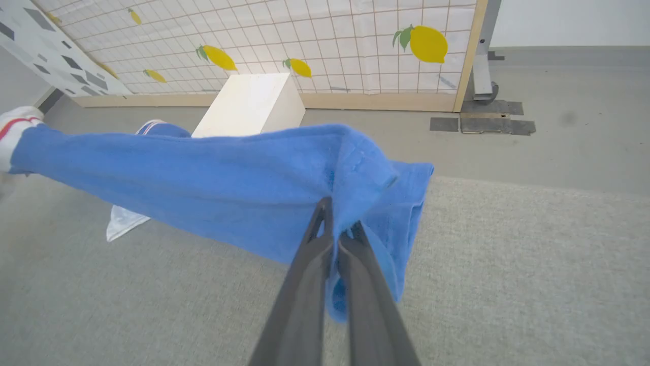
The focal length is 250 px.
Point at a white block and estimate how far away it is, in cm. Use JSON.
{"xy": [256, 107], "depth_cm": 69.8}
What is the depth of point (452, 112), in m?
0.710
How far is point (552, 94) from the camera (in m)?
0.661
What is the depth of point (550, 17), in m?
0.588
